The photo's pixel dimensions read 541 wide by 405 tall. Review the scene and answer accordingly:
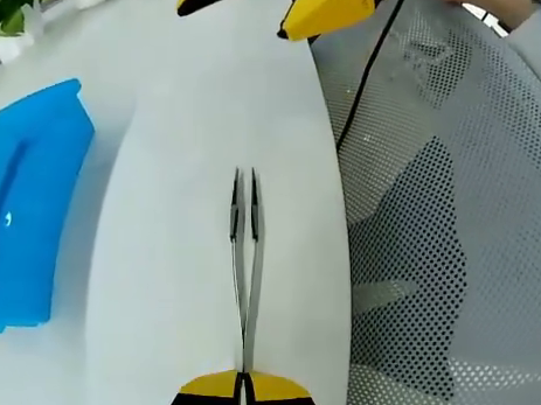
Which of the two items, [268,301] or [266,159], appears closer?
[268,301]

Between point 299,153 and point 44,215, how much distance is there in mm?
174

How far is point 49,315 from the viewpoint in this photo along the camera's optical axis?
9.5 centimetres

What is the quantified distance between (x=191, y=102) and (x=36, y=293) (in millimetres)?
177

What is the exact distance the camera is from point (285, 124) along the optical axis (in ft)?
0.604

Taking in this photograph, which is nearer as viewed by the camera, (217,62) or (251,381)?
(251,381)

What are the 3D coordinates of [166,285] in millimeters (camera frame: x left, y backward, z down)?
(57, -122, 45)

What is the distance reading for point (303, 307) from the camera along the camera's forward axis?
0.421 ft

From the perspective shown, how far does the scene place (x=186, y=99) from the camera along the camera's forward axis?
184 mm

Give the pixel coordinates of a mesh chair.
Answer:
(465,238)

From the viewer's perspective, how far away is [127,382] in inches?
3.65

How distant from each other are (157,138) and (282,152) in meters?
0.090

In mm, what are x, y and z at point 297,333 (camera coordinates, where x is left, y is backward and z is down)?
(-16, -122, 71)

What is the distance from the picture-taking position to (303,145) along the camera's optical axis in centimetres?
17.7

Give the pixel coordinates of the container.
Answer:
(11, 229)

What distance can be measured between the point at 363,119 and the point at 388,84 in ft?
0.146

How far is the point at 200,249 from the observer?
134 millimetres

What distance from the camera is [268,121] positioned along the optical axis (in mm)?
183
